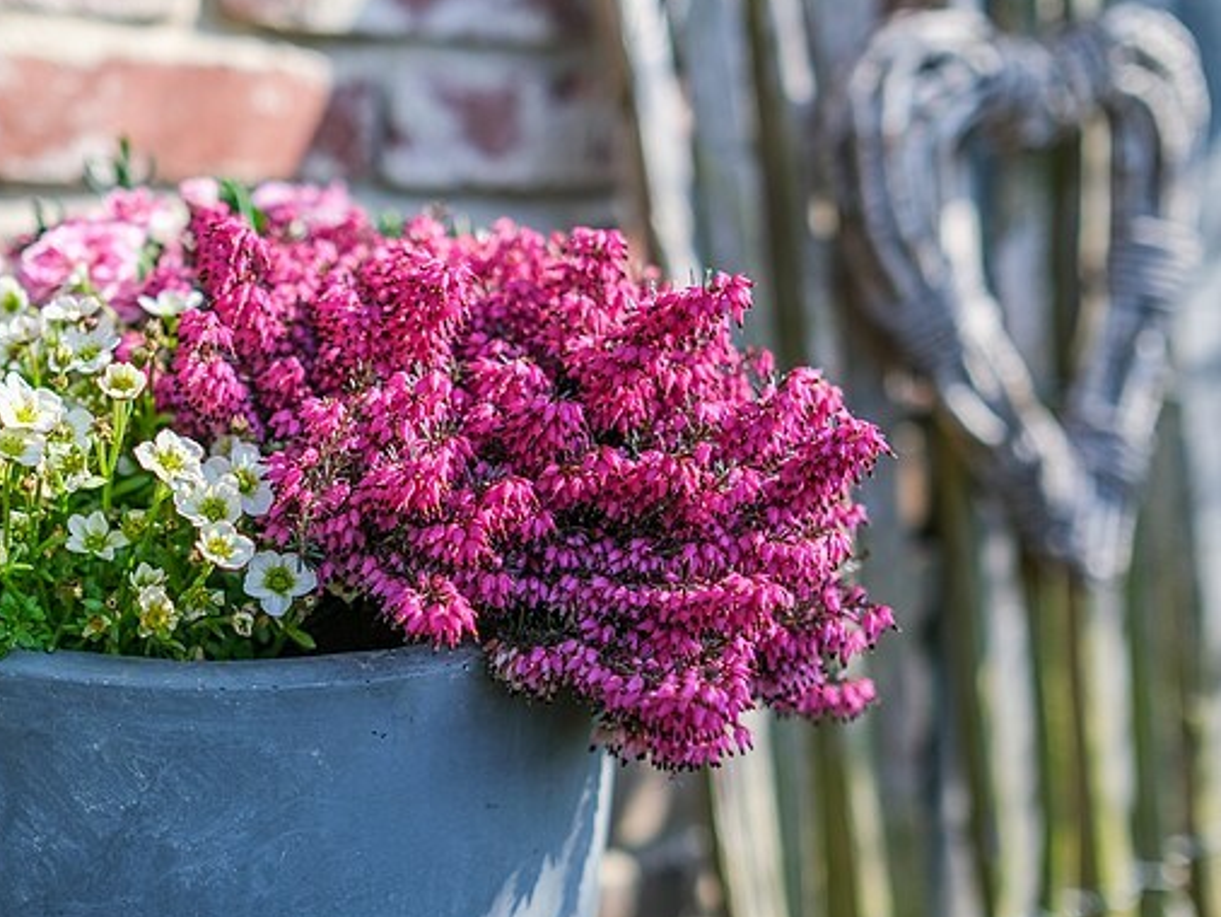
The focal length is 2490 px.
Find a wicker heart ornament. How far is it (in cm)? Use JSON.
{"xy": [947, 266], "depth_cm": 119.4}
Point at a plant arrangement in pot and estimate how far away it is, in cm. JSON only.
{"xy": [256, 590], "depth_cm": 80.9}
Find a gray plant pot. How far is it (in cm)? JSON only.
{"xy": [201, 821], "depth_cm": 80.3}
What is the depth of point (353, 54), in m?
1.177
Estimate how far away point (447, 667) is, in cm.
81.2
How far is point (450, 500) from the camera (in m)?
0.808
